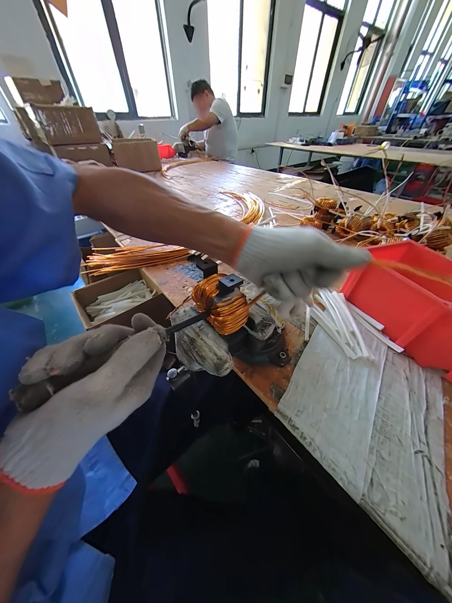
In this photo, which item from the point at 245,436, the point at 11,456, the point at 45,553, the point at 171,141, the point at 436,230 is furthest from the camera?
the point at 171,141

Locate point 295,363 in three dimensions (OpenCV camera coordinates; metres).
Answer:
(0.124, 0.110, 0.342)

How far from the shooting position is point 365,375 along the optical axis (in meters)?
0.32

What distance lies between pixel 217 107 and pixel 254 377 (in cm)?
241.3

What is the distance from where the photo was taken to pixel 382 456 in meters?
0.25

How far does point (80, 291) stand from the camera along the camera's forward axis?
90.3 centimetres

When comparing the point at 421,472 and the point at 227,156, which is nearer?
the point at 421,472

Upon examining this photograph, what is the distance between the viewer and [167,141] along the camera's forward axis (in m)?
2.02

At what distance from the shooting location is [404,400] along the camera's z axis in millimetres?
295

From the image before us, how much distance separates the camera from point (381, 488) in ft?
0.74

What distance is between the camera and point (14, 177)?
185 mm

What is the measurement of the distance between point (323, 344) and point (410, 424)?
0.15 metres

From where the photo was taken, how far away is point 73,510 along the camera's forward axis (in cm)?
25.1

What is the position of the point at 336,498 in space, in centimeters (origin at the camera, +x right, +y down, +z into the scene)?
(40.4, 72.1, 70.2)

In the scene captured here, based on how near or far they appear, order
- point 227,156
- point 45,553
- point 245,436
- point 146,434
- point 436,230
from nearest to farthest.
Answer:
point 45,553
point 146,434
point 436,230
point 245,436
point 227,156

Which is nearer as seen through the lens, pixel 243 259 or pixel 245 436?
pixel 243 259

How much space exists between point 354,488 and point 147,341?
0.29 meters

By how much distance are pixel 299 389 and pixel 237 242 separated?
0.25 meters

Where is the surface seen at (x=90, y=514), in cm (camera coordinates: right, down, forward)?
(-19.4, 30.5, 27.5)

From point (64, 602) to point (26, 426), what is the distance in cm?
27.6

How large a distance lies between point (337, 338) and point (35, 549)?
1.635 ft

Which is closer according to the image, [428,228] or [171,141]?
[428,228]

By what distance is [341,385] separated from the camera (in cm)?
31.3
